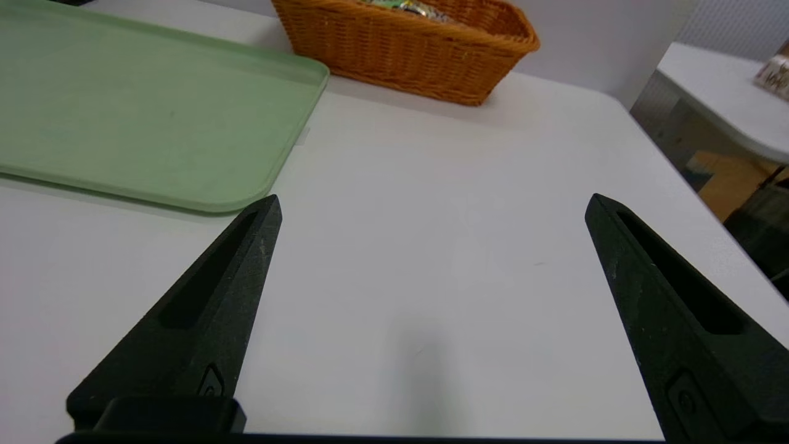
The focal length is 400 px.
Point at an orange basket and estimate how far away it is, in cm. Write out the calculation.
Position in the image: (390, 48)
Edges: (296, 52), (527, 52)
Span in pixels = 527 - 296 = 231 px
Actual span: about 25.0 cm
Depth = focal length * actual span / span in pixels = 400 * 25.0 / 231 = 43.3 cm
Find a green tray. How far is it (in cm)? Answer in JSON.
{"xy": [155, 113], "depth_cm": 33.0}
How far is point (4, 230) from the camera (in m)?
0.22
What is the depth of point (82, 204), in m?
0.24
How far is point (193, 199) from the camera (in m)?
0.25
